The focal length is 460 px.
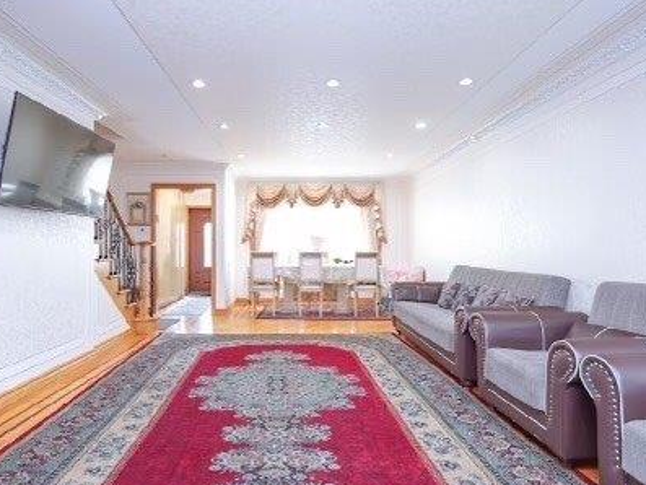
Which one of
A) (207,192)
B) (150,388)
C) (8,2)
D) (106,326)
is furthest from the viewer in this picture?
(207,192)

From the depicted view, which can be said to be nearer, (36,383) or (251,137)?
(36,383)

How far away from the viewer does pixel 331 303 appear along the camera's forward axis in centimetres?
917

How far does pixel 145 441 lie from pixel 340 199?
306 inches

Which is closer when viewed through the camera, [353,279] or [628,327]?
[628,327]

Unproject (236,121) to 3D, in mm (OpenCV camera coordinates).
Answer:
(-1053, -1451, 5569)

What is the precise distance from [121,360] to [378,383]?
2533 millimetres

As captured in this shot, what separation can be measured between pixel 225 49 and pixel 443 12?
1588 millimetres

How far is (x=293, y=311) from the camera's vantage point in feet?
27.3

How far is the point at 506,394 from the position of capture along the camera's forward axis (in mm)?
3051

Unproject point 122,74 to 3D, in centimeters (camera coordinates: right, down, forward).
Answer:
(-179, -149, 405)

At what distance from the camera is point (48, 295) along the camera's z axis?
4.11 meters

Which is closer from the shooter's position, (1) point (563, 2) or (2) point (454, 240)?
(1) point (563, 2)

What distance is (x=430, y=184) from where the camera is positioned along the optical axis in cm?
838

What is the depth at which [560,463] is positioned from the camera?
8.13 feet

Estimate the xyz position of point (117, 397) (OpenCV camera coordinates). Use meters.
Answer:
(-1.54, 1.17, 3.32)

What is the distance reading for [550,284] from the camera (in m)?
4.17

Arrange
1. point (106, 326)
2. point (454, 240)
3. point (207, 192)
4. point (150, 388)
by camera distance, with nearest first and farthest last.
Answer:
point (150, 388), point (106, 326), point (454, 240), point (207, 192)

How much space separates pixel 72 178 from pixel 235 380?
235 centimetres

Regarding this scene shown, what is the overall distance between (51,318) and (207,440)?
2.49 m

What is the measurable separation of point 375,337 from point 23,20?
15.6ft

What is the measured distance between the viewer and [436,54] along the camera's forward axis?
3.82 metres

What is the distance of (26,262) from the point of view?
3.79 meters
